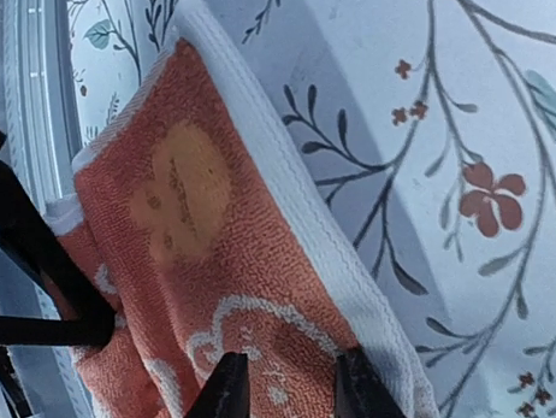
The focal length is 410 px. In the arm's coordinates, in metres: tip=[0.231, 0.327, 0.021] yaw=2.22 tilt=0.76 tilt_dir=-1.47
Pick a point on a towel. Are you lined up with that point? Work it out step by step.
Towel: pixel (197, 223)
Where the gripper would land if lowered vertically: (298, 363)
Gap right in the image ~ -0.035 m
Gap up in the image ~ 0.032 m
Image right, in the arm's axes = (cos(yaw), sin(yaw)) = (cos(2.22), sin(2.22)) = (-0.605, 0.797)
Image up, in the arm's axes = (-sin(yaw), cos(yaw)) = (-0.797, -0.605)
Move = gap right * image right + gap up * image up = -0.035 * (-0.605, 0.797) + 0.032 * (-0.797, -0.605) = (-0.004, -0.047) m
Target = tip + move = (0.231, 0.327) + (-0.004, -0.047) = (0.227, 0.280) m
Distance to move = sqrt((-0.004)**2 + (-0.047)**2) = 0.047 m
Lined up (within 0.02 m)? 0.047 >= 0.02, so no
